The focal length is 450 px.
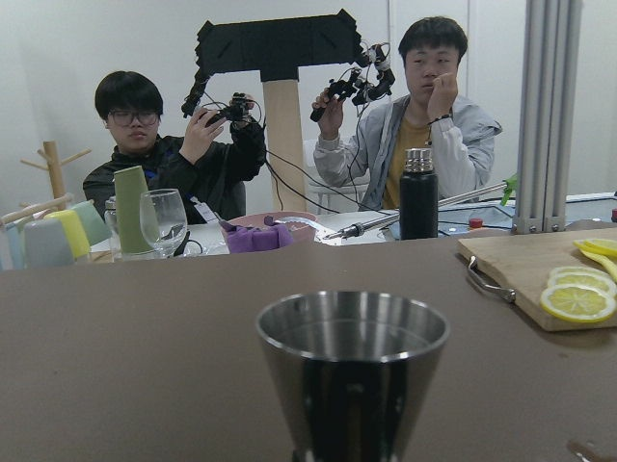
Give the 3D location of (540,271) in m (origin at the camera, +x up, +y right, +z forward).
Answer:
(-0.041, 0.247, 0.478)

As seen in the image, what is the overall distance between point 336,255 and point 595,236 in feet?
1.10

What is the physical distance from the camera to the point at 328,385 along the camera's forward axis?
5.61 inches

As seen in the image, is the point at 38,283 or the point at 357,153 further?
the point at 357,153

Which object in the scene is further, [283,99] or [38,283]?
[283,99]

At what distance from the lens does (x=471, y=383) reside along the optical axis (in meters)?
0.33

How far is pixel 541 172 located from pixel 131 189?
2.138 feet

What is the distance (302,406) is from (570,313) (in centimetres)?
31.7

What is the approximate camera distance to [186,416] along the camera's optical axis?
31.9cm

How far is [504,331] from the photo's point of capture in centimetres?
39.8

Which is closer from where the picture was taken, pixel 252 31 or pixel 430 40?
pixel 252 31

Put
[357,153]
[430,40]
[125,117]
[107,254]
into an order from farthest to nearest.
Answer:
1. [357,153]
2. [125,117]
3. [430,40]
4. [107,254]

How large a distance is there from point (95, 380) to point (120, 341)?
6.8cm

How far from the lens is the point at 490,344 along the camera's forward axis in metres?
0.38

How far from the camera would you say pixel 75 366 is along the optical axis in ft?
1.31

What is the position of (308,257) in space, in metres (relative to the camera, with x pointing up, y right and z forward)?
(-0.034, -0.001, 0.643)

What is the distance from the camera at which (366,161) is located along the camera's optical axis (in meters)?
1.64

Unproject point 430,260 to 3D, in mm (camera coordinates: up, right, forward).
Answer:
(-35, 159, 589)

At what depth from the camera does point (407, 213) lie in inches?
31.97

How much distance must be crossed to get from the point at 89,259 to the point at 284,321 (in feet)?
2.54

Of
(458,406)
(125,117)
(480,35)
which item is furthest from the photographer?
(480,35)

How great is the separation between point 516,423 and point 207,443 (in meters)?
0.20

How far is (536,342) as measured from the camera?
0.38m
